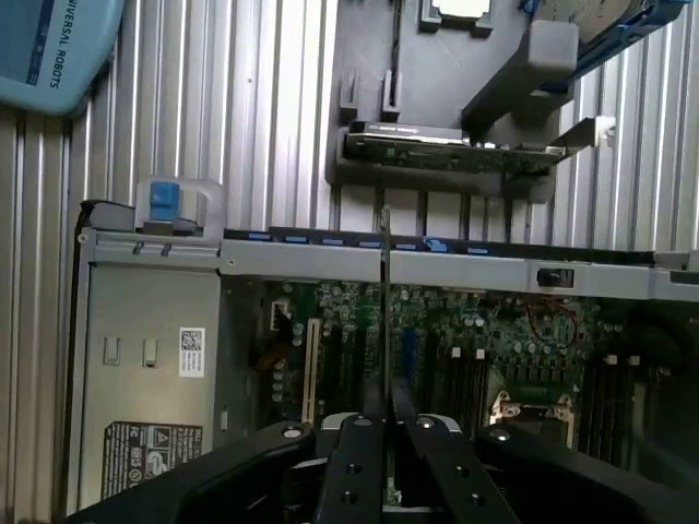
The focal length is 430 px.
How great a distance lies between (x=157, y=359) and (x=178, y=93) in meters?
0.265

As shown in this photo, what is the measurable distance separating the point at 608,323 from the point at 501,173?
16.2 centimetres

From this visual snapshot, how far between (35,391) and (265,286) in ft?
0.749

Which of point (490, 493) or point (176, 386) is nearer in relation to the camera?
point (490, 493)

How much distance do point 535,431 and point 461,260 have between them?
242mm

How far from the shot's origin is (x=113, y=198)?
37.8cm

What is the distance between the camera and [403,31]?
1.242ft

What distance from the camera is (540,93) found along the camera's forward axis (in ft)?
1.135

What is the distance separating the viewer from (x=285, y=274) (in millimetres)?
216

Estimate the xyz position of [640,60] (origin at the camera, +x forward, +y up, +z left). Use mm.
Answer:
(399, 194, -274)

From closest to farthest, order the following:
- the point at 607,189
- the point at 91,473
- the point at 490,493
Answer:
the point at 490,493 < the point at 91,473 < the point at 607,189

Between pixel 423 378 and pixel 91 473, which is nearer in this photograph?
pixel 91 473

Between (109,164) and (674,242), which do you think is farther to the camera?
(674,242)

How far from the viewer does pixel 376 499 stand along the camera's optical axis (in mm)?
76

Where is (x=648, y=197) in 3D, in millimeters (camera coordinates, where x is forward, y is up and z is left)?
(402, 66, -284)

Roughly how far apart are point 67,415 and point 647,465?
0.441m

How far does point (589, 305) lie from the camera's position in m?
0.379

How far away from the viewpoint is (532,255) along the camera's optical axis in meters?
0.372

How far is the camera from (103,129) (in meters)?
0.378

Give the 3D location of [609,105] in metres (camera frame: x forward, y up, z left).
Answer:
(0.399, 0.152, -0.245)

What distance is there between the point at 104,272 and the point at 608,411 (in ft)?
1.350

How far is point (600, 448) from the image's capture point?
38.0 cm

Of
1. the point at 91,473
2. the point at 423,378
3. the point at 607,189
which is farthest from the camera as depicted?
the point at 607,189
